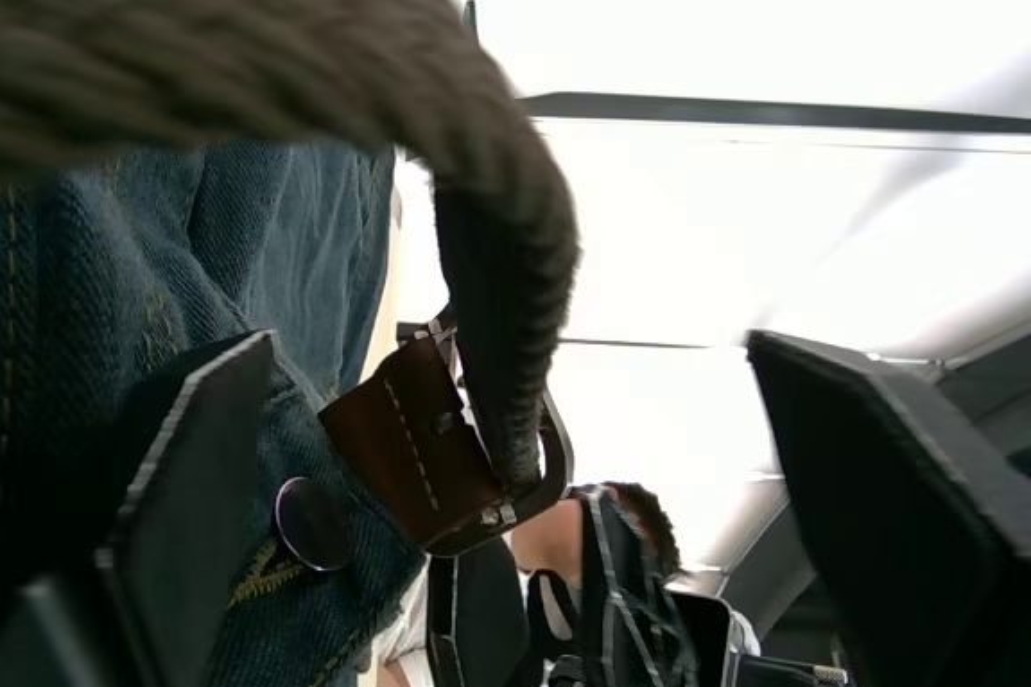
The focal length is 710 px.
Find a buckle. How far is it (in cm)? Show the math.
Pixel: (398, 429)
Opposite edges: (387, 358), (525, 521)
Size in pixels = √((525 − 387)² + (521 − 358)²) = 214 px
Actual size ≈ 4.1 cm
Distance from the camera = focal length × actual size ÷ size in pixels = 710 × 4.1 ÷ 214 = 13.6 cm
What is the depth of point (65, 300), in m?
0.089
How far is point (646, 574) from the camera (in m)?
0.190
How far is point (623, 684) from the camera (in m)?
0.157
